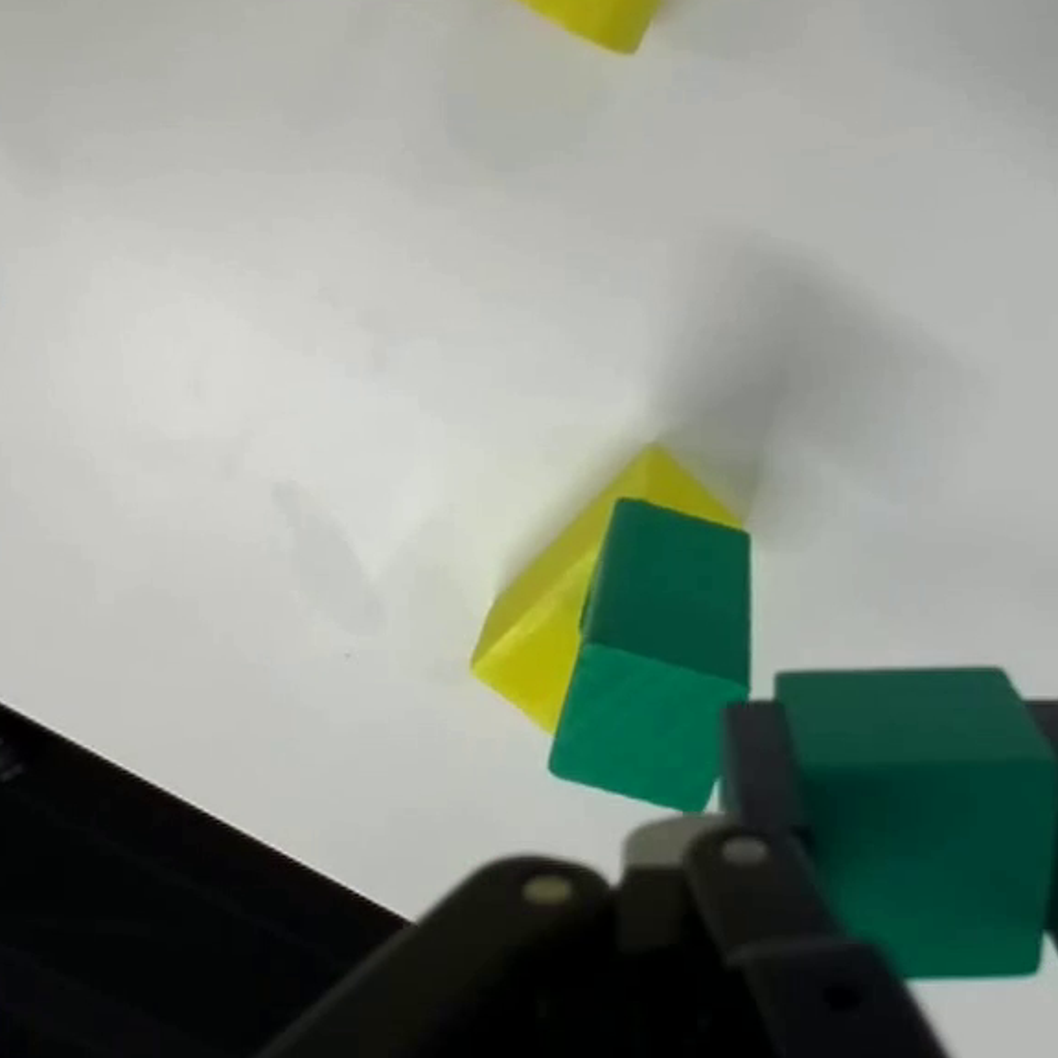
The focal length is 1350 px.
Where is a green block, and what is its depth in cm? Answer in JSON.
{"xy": [919, 746], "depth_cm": 15.3}
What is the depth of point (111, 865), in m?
1.323
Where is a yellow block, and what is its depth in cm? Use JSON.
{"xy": [527, 648], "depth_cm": 29.6}
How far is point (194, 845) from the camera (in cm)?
130.1
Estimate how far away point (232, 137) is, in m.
0.276
